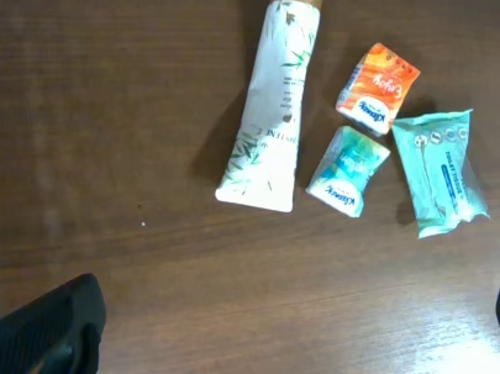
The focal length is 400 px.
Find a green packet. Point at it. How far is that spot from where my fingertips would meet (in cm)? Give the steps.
Where the fingertips would meet: at (299, 294), depth ≈ 9.5 cm
Green packet: at (430, 135), depth ≈ 38.6 cm
Forward = object depth − fingertip depth = 38.6 − 9.5 = 29.1 cm
Right of the fingertips ≈ 12.3 cm
Down from the fingertips ≈ -5.1 cm
Total distance = √(forward² + right² + down²) = √(29.1² + 12.3² + (-5.1)²) = 32.0 cm
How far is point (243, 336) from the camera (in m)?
0.372
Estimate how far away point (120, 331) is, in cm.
34.9
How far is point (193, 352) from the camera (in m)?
0.361
